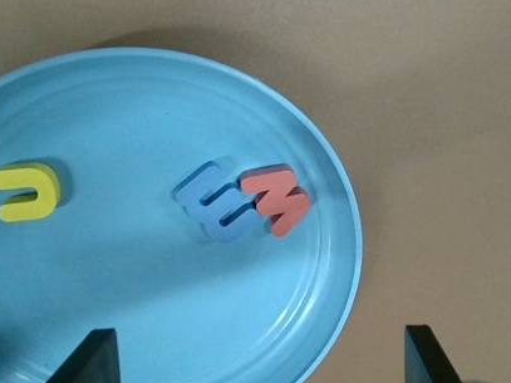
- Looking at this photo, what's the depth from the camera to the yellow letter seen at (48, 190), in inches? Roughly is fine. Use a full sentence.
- The range from the camera to the yellow letter seen at (48, 190) is 8 in.
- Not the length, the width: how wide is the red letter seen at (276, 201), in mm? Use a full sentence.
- The real-world width of the red letter seen at (276, 201) is close to 23 mm.
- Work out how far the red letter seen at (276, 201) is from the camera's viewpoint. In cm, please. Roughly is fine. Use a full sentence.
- The red letter seen at (276, 201) is at a depth of 23 cm.
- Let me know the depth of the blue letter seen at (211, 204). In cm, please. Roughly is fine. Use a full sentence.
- From the lens, the blue letter seen at (211, 204) is about 22 cm away.
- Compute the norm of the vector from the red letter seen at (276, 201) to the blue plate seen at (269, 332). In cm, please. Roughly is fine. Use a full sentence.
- The distance separating the red letter seen at (276, 201) and the blue plate seen at (269, 332) is roughly 8 cm.
